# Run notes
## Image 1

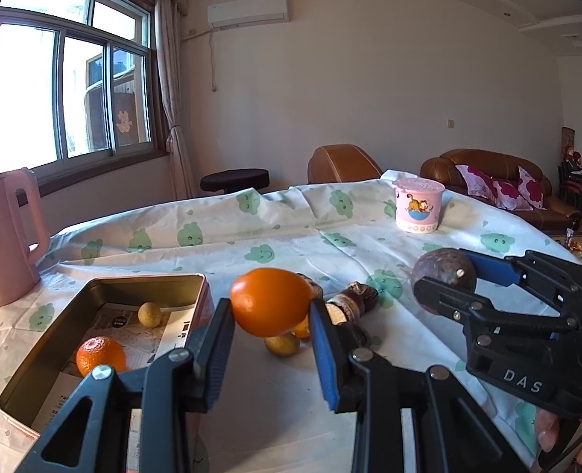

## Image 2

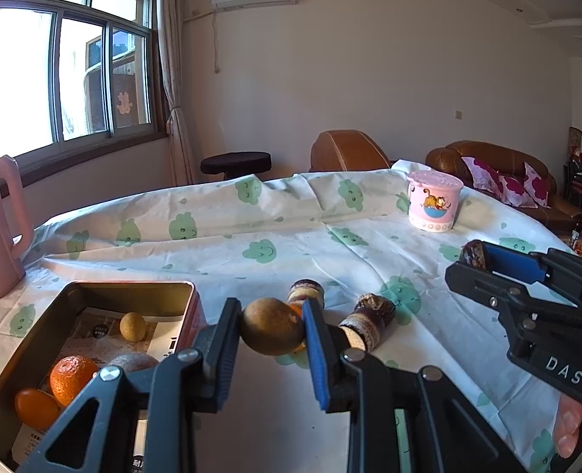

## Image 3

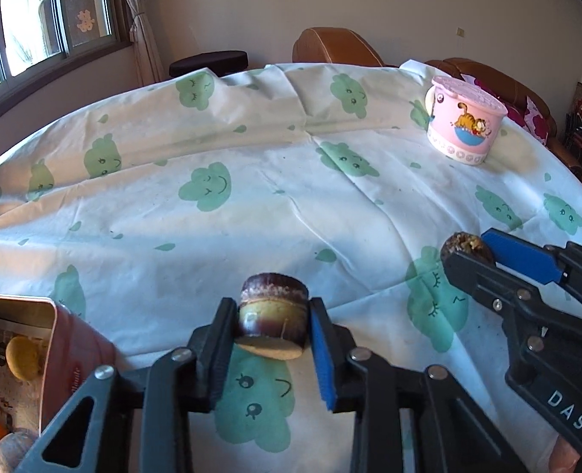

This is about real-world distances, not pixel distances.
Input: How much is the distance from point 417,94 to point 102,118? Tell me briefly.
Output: Close to 40.4 cm.
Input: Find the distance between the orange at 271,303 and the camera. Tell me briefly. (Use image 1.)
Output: Approximately 10.5 cm.
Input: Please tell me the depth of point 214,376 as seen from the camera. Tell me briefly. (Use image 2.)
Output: About 6.9 cm from the camera.
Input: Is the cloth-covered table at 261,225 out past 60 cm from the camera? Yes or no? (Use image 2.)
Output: No.
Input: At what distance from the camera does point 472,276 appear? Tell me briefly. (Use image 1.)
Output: Somewhere near 14.0 cm.
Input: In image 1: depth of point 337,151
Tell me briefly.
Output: Roughly 148.5 cm from the viewpoint.
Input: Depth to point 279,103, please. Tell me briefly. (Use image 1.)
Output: Depth: 225.8 cm.
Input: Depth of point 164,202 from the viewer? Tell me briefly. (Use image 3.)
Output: About 18.6 cm.
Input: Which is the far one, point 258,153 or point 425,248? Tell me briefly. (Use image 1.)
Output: Point 258,153 is more distant.
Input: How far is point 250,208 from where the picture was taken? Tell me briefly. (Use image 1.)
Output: Approximately 46.0 cm.
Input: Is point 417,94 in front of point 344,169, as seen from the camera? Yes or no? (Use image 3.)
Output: No.
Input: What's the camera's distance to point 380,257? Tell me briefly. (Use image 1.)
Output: Estimated at 35.1 cm.
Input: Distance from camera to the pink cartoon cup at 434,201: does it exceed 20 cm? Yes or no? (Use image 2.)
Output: Yes.
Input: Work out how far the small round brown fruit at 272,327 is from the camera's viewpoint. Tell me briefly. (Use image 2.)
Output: I'd estimate 10.0 cm.
